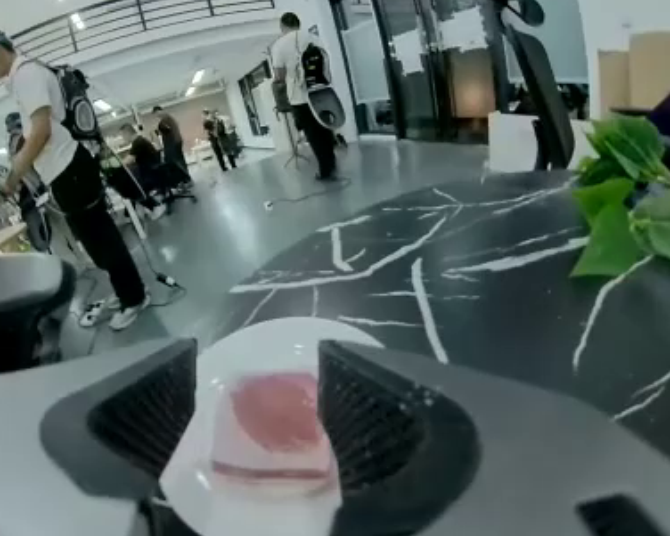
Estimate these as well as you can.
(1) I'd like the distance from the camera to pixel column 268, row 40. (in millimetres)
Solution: 3527 mm
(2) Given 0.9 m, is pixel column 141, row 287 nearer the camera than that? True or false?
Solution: False
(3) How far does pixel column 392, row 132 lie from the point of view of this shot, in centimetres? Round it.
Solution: 391 cm
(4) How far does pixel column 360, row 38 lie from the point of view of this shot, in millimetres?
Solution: 3257 mm
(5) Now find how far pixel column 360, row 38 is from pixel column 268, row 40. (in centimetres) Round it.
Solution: 165 cm
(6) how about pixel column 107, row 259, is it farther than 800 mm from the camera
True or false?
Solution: True
